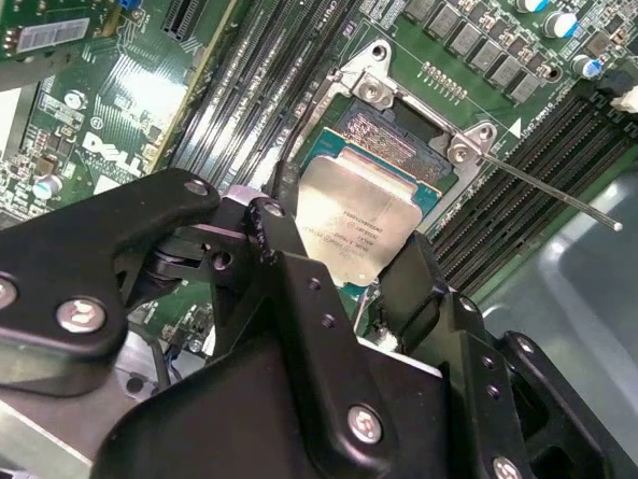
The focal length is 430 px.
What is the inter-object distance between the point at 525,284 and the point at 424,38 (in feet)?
0.411

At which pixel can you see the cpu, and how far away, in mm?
[356,225], 145 mm

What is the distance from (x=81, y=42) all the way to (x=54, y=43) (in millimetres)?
19

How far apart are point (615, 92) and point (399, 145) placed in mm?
79

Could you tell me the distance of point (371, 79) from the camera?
0.165 meters

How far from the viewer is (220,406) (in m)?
0.061

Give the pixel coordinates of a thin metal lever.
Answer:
(548, 191)

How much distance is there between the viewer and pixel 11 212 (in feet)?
0.671

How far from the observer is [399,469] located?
0.214ft

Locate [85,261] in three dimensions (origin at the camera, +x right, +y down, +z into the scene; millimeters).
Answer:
(-38, 3, 68)

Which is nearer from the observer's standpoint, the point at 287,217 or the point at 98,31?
the point at 287,217

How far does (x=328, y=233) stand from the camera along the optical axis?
146 millimetres

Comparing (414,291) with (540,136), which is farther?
(540,136)

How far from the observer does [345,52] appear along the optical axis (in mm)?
165

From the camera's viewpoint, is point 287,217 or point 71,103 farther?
point 71,103

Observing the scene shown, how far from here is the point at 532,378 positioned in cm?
10.3

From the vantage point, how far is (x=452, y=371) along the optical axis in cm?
9.1

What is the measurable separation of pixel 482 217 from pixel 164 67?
15.3 cm

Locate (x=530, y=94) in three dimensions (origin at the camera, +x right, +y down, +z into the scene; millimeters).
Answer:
(86, -59, 172)
